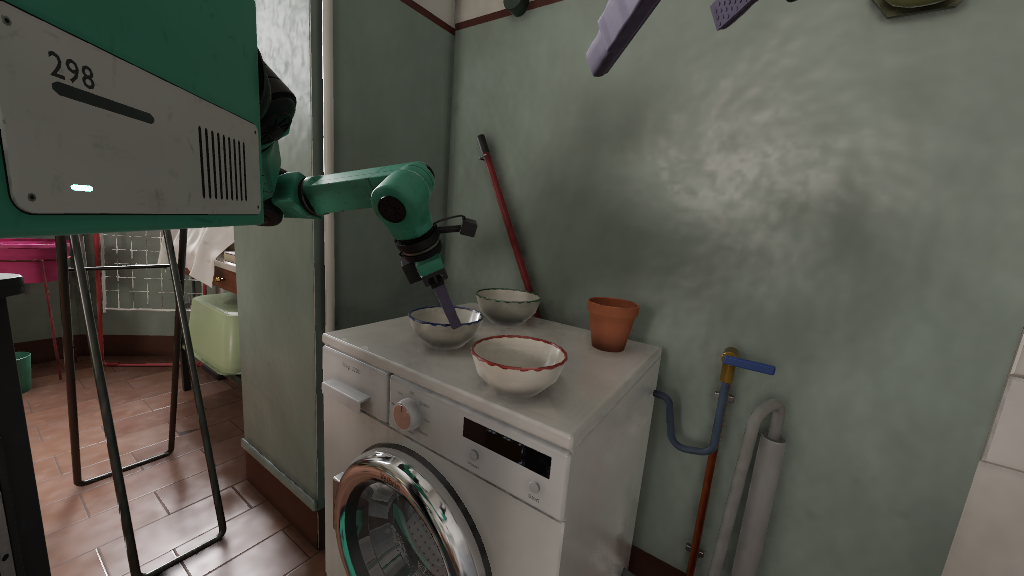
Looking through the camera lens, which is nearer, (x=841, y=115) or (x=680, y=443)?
(x=841, y=115)

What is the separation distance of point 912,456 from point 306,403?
132.1cm

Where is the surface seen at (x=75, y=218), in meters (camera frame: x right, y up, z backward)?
(-0.217, 0.035, -0.186)

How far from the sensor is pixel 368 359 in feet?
2.26

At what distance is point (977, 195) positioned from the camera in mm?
606

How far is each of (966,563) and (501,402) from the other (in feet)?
2.89

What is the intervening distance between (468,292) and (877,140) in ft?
3.33

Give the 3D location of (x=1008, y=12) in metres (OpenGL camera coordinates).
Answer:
(0.756, 0.419, -0.570)

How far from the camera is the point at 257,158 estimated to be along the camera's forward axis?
36.4cm

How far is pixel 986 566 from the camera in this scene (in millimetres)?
644

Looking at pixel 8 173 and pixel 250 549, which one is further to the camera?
pixel 250 549

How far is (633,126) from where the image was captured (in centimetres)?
89.3

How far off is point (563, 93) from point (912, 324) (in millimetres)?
873

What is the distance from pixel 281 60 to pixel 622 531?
1.34 meters

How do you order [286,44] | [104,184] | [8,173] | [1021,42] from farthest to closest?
1. [286,44]
2. [1021,42]
3. [104,184]
4. [8,173]

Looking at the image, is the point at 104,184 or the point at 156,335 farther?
the point at 156,335

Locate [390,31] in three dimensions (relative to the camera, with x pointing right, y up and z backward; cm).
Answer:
(-31.8, 67.1, -98.0)

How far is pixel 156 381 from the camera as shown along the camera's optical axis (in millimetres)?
1935

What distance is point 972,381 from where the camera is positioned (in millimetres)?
630

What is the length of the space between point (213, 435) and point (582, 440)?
172.1cm

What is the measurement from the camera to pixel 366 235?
3.345 feet

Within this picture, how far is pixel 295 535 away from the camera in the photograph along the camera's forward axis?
43.33 inches

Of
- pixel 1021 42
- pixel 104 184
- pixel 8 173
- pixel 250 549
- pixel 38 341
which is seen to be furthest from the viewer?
pixel 38 341
